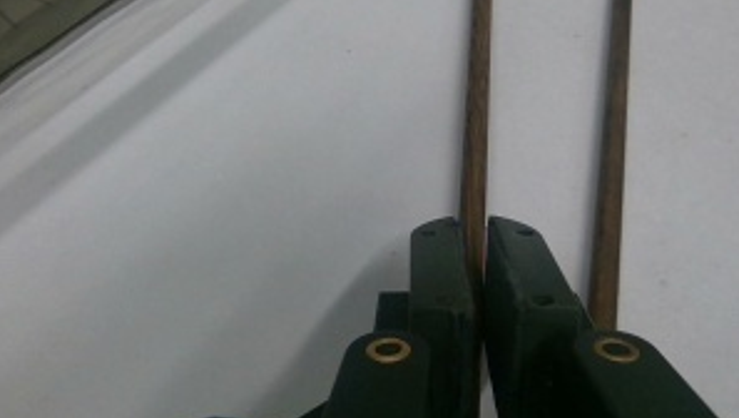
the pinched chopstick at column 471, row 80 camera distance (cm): 13.8
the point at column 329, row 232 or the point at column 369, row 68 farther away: point at column 369, row 68
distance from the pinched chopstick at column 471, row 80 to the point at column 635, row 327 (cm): 7.2
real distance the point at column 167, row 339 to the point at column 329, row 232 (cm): 3.9
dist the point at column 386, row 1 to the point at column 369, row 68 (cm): 2.4
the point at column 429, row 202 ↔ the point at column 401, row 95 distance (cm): 3.1
